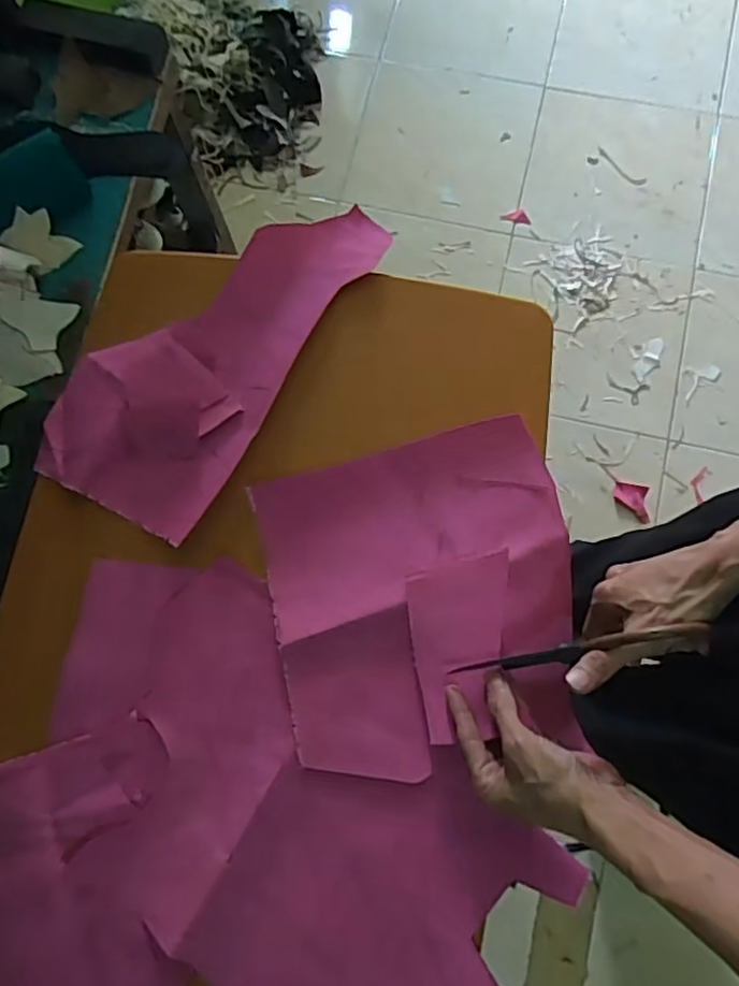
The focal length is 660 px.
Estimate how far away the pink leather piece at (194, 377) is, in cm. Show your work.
Edges: (355, 208), (135, 525)
True size ~ 39.0 cm
Size in pixels = sqrt((355 - 135)**2 + (525 - 208)**2) = 386 px
Depth = focal length * true size / size in pixels = 660 * 39.0 / 386 = 66.7 cm
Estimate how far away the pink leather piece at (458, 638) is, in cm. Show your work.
Edges: (467, 558), (487, 739)
True size ~ 15.6 cm
Size in pixels = sqrt((487 - 467)**2 + (739 - 558)**2) = 182 px
Depth = focal length * true size / size in pixels = 660 * 15.6 / 182 = 56.6 cm
